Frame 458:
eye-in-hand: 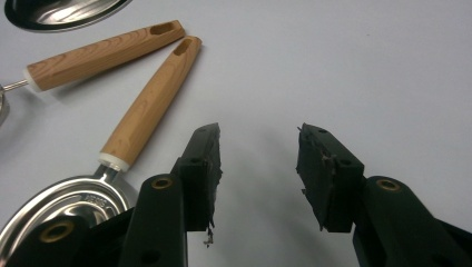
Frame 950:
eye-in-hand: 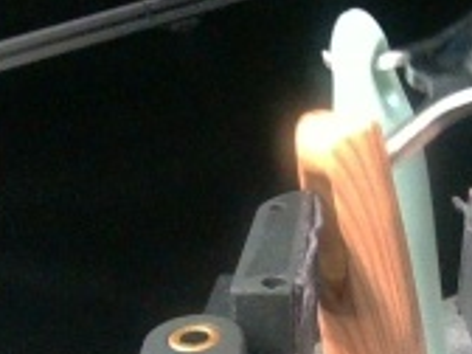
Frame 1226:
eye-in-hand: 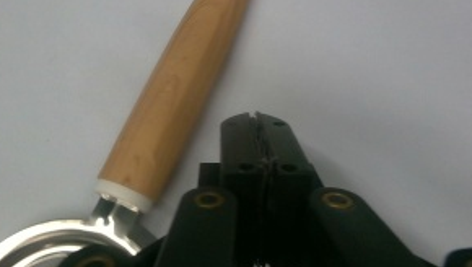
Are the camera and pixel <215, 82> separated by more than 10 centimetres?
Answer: yes
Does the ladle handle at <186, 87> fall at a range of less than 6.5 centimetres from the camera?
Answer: no
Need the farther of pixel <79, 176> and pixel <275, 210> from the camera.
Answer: pixel <79, 176>
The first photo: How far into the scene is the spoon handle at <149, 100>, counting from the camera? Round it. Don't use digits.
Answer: sixteen centimetres
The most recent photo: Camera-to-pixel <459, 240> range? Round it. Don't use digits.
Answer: twelve centimetres
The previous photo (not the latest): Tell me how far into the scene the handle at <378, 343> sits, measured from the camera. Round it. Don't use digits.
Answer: twelve centimetres
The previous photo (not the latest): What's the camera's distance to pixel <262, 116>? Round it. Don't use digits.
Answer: one hundred fifteen centimetres
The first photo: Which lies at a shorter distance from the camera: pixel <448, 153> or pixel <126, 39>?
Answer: pixel <448, 153>
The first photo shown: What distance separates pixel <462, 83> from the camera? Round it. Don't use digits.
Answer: eighteen centimetres
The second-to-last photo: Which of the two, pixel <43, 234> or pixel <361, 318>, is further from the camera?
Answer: pixel <43, 234>
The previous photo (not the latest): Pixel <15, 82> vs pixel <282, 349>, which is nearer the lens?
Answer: pixel <282, 349>
